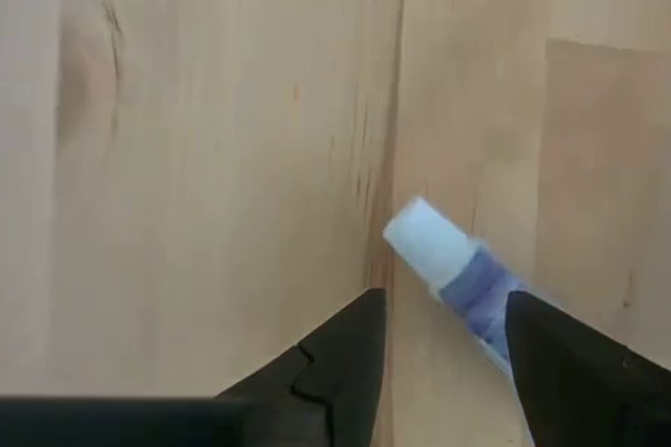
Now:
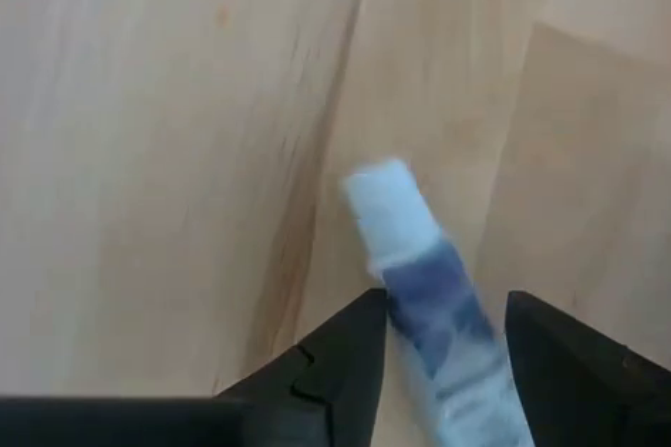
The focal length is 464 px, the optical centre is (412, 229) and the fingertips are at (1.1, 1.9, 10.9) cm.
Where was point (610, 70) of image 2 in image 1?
[621, 66]
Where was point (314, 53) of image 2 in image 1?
[371, 101]
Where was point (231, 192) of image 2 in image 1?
[323, 226]
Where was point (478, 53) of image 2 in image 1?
[503, 74]
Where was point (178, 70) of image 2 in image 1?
[268, 140]
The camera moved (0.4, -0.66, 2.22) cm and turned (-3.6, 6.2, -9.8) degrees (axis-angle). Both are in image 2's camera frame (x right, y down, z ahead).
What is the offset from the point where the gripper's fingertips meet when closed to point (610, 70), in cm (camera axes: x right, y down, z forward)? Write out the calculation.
Match in image 1: (621, 66)
Lens distortion: small
Without the rotation = (621, 66) rotated by (3.6, -6.2, 9.8) degrees = (593, 74)
Parallax in x = 593 - 610 = -17 px
Pixels from centre = 593 - 412 = 181 px
Depth = (focal length * move right - pixels from centre * move ahead) / parallax = (464 * 0.4 - 181 * 2.22) / (-17) = (185.6 - 401.82) / (-17) = -216.22 / (-17) = 12.7 cm
Right of the camera = (x - centre x) * depth / focal length = (610 - 412) * 12.7 / 464 = 5.4 cm
Down from the camera = (y - centre y) * depth / focal length = (70 - 229) * 12.7 / 464 = -4.4 cm
From the fingertips = (right, down, depth) - fingertips = (5.4, -4.4, 12.7) - (1.1, 1.9, 10.9) = (4.3, -6.3, 1.8) cm
Is that point where the fingertips would close? no
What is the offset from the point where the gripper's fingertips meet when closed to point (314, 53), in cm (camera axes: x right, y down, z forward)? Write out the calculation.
Match in image 1: (371, 101)
Lens distortion: small
Without the rotation = (371, 101) rotated by (3.6, -6.2, 9.8) degrees = (344, 58)
Parallax in x = 344 - 314 = 30 px
Pixels from centre = 344 - 412 = -68 px
Depth = (focal length * move right - pixels from centre * move ahead) / parallax = (464 * 0.4 - (-68) * 2.22) / 30 = (185.6 - (-150.96)) / 30 = 336.56 / 30 = 11.2 cm
Right of the camera = (x - centre x) * depth / focal length = (314 - 412) * 11.2 / 464 = -2.4 cm
Down from the camera = (y - centre y) * depth / focal length = (53 - 229) * 11.2 / 464 = -4.2 cm
From the fingertips = (right, down, depth) - fingertips = (-2.4, -4.2, 11.2) - (1.1, 1.9, 10.9) = (-3.5, -6.1, 0.3) cm
Is that point where the fingertips would close? no
